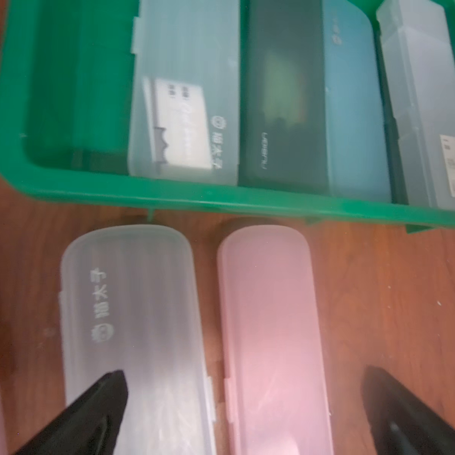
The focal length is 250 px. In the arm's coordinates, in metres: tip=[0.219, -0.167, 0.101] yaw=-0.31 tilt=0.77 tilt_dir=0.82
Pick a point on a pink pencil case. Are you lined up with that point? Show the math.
Pink pencil case: at (270, 330)
Where the gripper would land, going straight down: (202, 342)
Offset right in the picture ≈ 0.050 m
Offset up in the picture ≈ 0.004 m
Picture right, in the arm's axes = (cos(yaw), sin(yaw)) = (cos(-0.31), sin(-0.31)) = (0.952, -0.305)
Picture up, in the arm's axes = (-sin(yaw), cos(yaw)) = (0.305, 0.952)
Move = offset right × picture right + offset up × picture up = 0.050 × (0.952, -0.305) + 0.004 × (0.305, 0.952) = (0.049, -0.011) m
New position = tip + move = (0.219, -0.167) + (0.049, -0.011) = (0.268, -0.178) m
Distance to move = √(0.049² + (-0.011)²) = 0.050 m
Lined up (within 0.02 m)? 0.050 ≥ 0.02, so no
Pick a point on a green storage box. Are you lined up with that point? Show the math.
Green storage box: at (71, 160)
Where the gripper would land, going straight down: (202, 342)
Offset right in the picture ≈ -0.086 m
Offset up in the picture ≈ 0.107 m
Picture right, in the arm's axes = (cos(yaw), sin(yaw)) = (cos(-0.31), sin(-0.31)) = (0.952, -0.305)
Picture up, in the arm's axes = (-sin(yaw), cos(yaw)) = (0.305, 0.952)
Move = offset right × picture right + offset up × picture up = -0.086 × (0.952, -0.305) + 0.107 × (0.305, 0.952) = (-0.049, 0.128) m
New position = tip + move = (0.219, -0.167) + (-0.049, 0.128) = (0.170, -0.039) m
Distance to move = √((-0.049)² + 0.128²) = 0.137 m
Lined up (within 0.02 m)? 0.137 ≥ 0.02, so no
